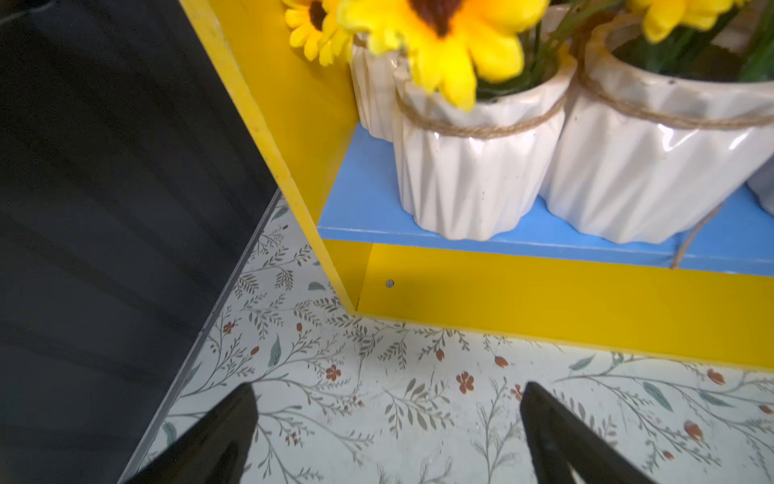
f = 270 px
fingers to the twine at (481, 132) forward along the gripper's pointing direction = 6.2 centimeters
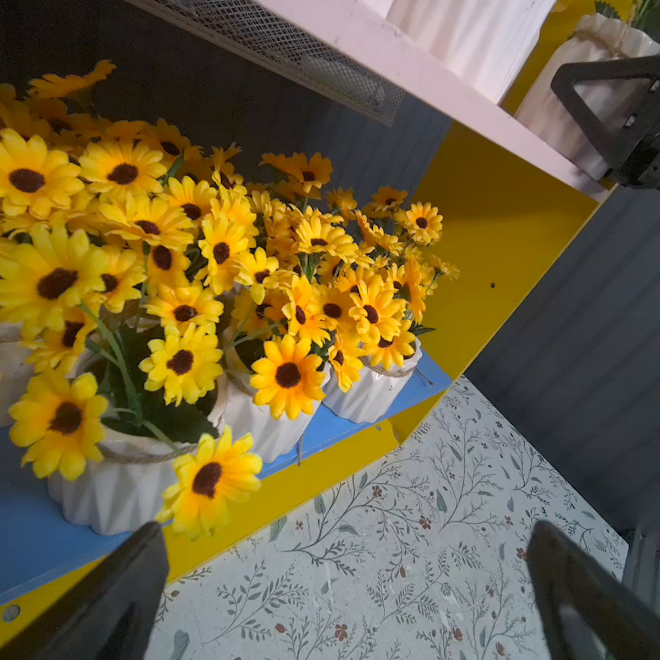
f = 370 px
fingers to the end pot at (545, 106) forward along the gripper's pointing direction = 27.7 centimeters
